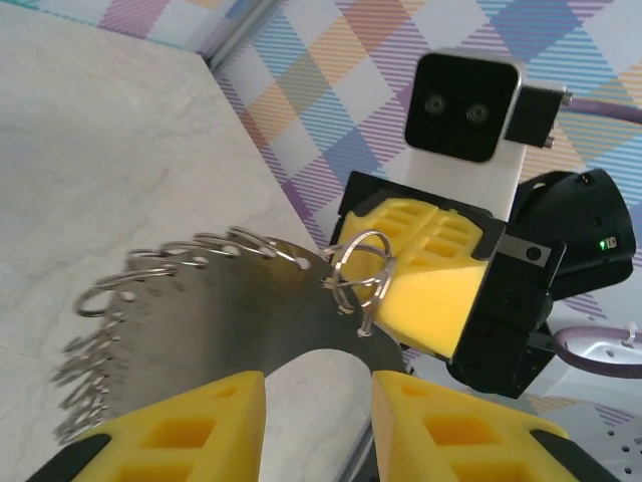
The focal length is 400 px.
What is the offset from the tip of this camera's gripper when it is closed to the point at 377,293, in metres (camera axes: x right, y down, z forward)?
(0.017, -0.021, 0.018)

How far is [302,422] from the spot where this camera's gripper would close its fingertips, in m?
0.446

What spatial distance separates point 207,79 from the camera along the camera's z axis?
73.5 centimetres

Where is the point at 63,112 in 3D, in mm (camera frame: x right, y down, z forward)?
(-293, -151, 455)

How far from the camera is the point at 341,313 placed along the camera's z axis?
4.60 inches

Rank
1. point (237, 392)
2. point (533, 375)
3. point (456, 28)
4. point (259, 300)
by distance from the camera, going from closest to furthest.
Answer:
point (237, 392), point (259, 300), point (533, 375), point (456, 28)

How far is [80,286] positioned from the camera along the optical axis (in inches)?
14.64

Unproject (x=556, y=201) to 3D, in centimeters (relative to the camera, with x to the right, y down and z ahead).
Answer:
(14.0, -2.4, 22.7)

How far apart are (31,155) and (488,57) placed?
43.5 centimetres

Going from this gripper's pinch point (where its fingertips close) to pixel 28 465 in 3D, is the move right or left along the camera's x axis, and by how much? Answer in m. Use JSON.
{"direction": "left", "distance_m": 0.207}

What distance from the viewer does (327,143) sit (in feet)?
2.509

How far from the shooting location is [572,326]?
288 mm

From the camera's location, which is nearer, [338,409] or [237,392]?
[237,392]

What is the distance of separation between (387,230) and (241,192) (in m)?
0.530

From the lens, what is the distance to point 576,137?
58.6 cm

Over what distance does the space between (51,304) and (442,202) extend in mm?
344

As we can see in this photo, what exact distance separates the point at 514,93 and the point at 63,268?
39.0cm

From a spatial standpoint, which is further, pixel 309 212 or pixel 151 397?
pixel 309 212

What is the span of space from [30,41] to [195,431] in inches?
22.81

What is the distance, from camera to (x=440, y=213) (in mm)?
155

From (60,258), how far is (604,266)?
1.423 ft

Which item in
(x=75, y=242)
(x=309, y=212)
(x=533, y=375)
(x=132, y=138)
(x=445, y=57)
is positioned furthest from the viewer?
(x=309, y=212)

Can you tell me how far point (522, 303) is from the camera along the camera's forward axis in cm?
17.0

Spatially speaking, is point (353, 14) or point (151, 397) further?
point (353, 14)

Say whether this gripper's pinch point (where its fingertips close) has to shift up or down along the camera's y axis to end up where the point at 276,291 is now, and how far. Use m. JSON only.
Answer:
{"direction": "up", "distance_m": 0.021}

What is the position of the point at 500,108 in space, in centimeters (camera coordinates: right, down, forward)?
(7.5, -5.4, 15.8)

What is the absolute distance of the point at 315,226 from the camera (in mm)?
815
